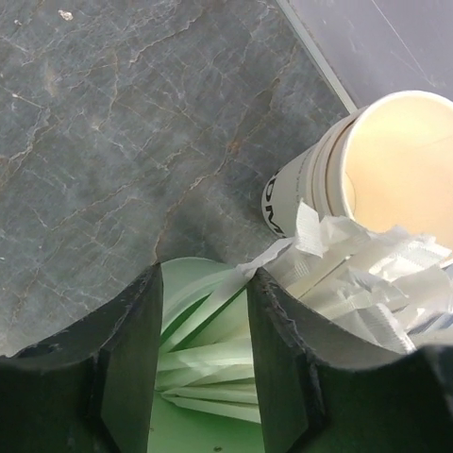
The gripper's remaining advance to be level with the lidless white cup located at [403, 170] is 106 millimeters.
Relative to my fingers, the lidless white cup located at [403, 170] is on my right.
